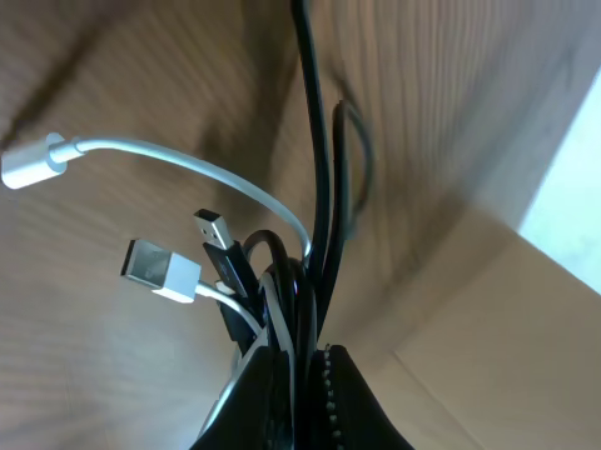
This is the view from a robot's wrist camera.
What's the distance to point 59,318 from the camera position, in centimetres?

16.2

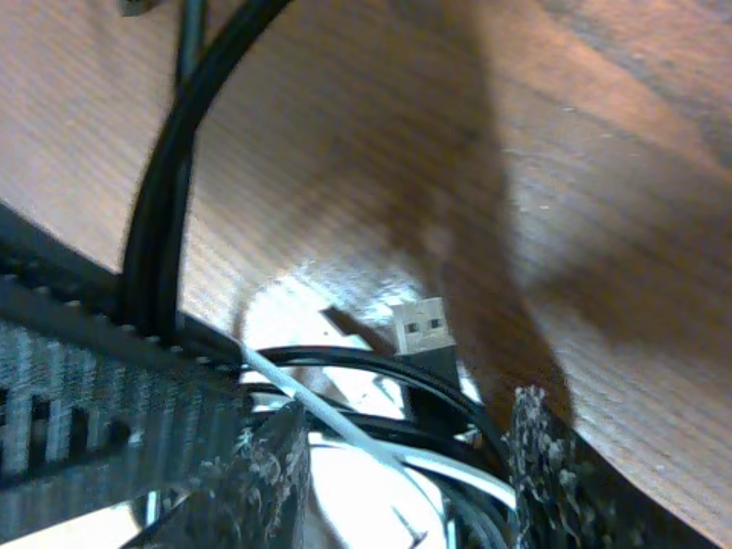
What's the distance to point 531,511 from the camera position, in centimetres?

7.4

